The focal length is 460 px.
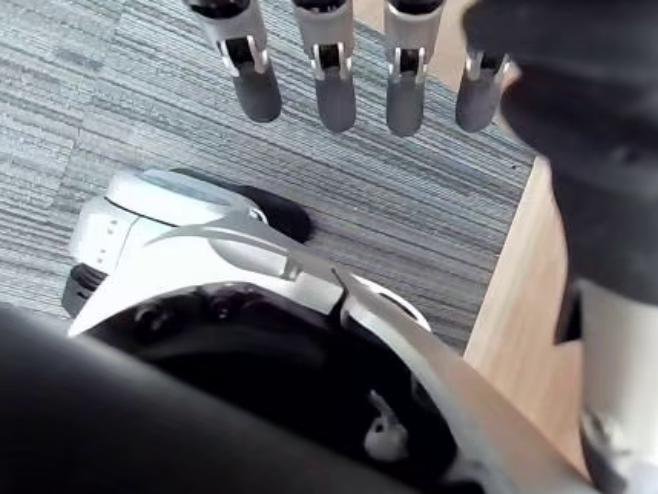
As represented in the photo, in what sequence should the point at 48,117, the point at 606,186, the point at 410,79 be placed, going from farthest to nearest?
the point at 48,117 → the point at 410,79 → the point at 606,186

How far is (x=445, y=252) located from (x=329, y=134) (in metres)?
0.242

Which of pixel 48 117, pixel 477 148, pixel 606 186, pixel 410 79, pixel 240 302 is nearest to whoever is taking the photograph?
pixel 606 186

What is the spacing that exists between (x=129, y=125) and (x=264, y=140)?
153 millimetres

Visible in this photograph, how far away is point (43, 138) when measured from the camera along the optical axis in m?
0.561

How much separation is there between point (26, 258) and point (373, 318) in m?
0.591

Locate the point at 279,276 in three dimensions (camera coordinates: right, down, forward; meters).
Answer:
(-0.012, 0.007, 0.123)

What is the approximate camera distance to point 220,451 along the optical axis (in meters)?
0.058

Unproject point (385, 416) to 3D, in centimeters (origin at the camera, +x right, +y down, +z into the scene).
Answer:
(1.4, 3.9, 11.1)

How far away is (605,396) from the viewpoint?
62 millimetres

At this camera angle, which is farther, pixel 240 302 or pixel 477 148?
pixel 477 148

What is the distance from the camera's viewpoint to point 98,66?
0.557 meters

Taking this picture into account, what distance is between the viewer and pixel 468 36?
57mm

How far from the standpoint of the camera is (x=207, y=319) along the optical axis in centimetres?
12.5

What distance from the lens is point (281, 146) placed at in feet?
1.997

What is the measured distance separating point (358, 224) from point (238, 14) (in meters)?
0.528

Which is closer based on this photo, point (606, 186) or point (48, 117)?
point (606, 186)

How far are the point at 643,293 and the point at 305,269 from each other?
0.083 m

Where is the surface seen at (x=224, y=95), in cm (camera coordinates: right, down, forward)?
(-12.6, -18.7, 58.6)

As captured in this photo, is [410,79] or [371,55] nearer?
[410,79]

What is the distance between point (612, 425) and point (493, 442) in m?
0.017

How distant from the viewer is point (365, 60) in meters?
0.606

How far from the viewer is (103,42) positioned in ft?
1.815
